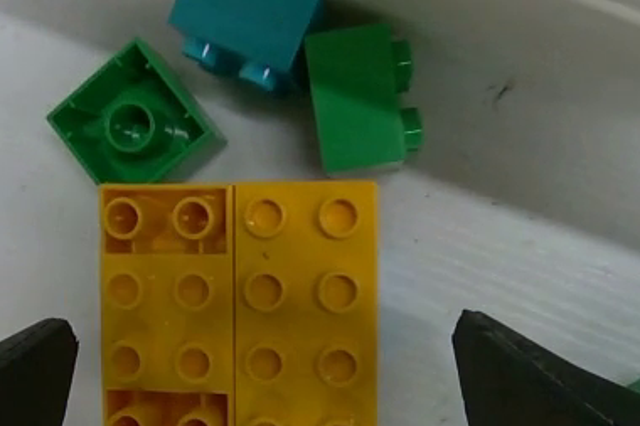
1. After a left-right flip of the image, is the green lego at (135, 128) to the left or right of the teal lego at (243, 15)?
right
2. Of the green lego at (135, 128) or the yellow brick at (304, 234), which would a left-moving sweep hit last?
the green lego
